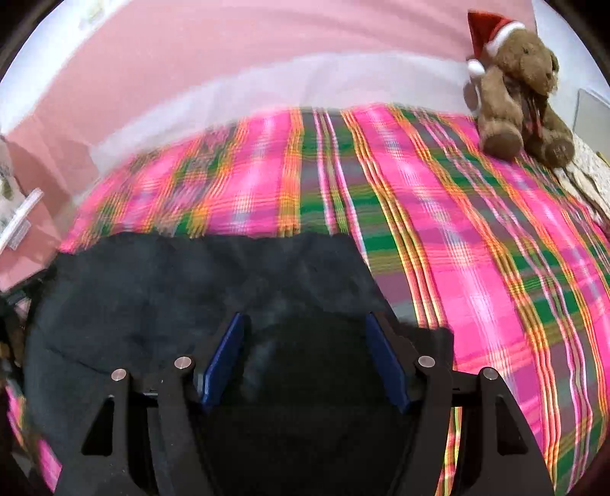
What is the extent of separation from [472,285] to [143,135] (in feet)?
3.055

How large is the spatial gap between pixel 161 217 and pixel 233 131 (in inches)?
12.67

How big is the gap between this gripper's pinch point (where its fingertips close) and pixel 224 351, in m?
0.057

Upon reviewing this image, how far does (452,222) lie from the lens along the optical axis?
0.256 meters

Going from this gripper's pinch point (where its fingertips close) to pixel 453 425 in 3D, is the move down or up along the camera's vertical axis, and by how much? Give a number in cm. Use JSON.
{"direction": "down", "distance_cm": 9.4}

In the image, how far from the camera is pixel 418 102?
500 millimetres

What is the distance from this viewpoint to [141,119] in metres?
0.541

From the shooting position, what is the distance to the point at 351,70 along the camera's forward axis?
0.460 metres

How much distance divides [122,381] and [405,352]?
0.335 feet

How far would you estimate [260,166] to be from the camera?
1.321ft

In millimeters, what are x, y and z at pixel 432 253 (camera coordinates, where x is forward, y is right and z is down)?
(230, 141, -2)

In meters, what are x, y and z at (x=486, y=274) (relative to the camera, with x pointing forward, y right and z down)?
(0.200, 0.201, 0.020)

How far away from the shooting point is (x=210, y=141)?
529mm

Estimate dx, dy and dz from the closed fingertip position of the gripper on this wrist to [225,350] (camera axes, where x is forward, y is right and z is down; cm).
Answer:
(-4.6, -3.2, 0.1)

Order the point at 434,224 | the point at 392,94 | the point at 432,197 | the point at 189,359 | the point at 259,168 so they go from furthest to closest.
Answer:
1. the point at 392,94
2. the point at 259,168
3. the point at 432,197
4. the point at 434,224
5. the point at 189,359

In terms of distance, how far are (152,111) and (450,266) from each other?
0.855 m

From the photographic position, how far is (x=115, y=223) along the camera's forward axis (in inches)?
15.22

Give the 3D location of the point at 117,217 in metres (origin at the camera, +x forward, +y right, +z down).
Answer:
(0.397, -0.414, -0.086)

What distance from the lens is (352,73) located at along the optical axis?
0.464 meters

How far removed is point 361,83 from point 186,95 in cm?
50.0

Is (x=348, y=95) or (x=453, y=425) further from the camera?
(x=348, y=95)

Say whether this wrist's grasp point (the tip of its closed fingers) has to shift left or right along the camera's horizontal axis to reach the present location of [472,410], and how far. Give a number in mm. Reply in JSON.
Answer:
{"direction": "right", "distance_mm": 55}

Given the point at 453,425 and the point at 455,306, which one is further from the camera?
the point at 455,306

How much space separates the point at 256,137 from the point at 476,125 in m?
0.606

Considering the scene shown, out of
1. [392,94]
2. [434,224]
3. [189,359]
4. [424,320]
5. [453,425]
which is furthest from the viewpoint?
[392,94]

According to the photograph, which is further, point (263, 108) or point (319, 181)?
point (263, 108)

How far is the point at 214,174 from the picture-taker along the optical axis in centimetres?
42.0
